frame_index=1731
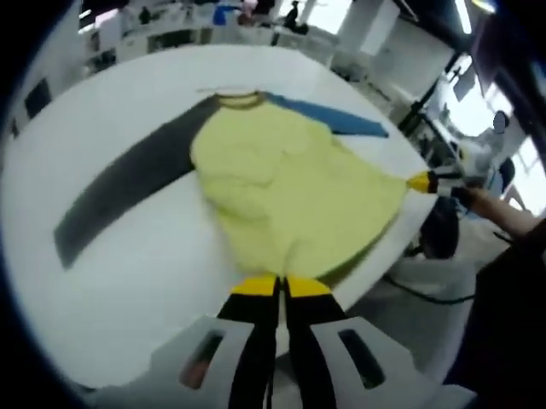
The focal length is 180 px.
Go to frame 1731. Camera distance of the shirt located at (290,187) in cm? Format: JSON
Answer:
{"value_cm": 27.3}
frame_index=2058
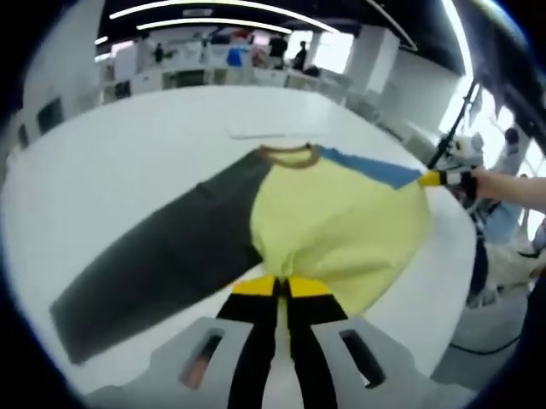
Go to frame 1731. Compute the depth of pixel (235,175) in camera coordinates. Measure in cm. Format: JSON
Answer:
{"value_cm": 26.4}
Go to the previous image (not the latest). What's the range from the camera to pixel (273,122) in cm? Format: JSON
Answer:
{"value_cm": 37.1}
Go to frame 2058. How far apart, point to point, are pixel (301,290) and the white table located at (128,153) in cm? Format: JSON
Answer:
{"value_cm": 39.7}
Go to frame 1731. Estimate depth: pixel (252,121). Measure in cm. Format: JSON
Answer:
{"value_cm": 35.6}
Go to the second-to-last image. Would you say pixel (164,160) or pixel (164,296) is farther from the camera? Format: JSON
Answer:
{"value": "pixel (164,160)"}
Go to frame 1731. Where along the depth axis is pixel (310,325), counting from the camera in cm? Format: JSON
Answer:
{"value_cm": 6.1}
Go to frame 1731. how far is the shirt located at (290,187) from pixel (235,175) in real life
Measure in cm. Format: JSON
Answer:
{"value_cm": 8.5}
